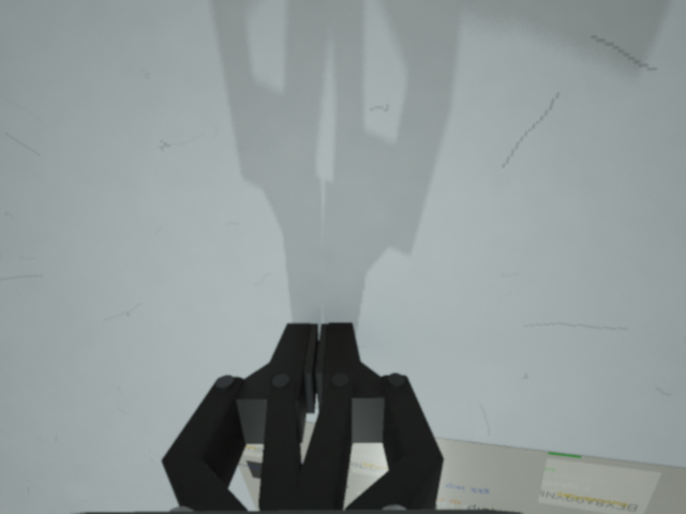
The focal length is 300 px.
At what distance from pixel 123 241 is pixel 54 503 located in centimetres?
31.7

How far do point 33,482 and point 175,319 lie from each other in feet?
0.919

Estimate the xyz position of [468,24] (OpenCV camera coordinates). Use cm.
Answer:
(2.9, -5.4, 6.9)

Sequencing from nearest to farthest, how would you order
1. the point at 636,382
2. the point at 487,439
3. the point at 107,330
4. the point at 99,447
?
the point at 636,382, the point at 487,439, the point at 107,330, the point at 99,447

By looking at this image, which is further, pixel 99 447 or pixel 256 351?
pixel 99 447

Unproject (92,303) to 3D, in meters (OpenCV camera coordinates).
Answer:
(-0.118, 0.022, 0.141)

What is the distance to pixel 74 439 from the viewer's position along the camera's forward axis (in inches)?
8.05

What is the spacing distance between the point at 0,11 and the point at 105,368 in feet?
0.504

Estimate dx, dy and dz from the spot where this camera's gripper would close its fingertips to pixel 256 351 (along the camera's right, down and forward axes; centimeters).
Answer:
(-2.9, 0.9, 1.6)

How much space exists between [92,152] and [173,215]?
35 mm

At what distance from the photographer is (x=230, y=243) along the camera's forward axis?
109 mm

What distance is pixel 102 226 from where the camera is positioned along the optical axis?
0.394ft

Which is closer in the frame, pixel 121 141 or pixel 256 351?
pixel 121 141

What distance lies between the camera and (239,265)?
112mm

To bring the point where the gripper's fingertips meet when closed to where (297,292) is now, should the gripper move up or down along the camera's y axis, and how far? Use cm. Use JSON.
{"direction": "up", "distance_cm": 1.9}

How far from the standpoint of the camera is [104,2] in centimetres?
8.5

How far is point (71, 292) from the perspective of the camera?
0.141 metres

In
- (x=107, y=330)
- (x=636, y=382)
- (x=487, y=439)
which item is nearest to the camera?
(x=636, y=382)

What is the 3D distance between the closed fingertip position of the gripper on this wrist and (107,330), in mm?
112

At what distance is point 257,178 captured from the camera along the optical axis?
9.6 cm

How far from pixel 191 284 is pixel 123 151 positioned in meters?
0.053

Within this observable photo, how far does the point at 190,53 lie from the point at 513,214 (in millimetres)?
102

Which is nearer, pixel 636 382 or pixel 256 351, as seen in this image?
pixel 636 382

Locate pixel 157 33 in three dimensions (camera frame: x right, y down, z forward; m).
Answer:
(-0.053, -0.064, 0.085)

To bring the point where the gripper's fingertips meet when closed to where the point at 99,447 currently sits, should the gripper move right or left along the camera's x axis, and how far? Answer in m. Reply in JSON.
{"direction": "left", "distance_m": 0.155}

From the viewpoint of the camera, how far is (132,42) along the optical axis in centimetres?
8.8

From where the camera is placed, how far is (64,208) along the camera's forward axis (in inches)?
4.75
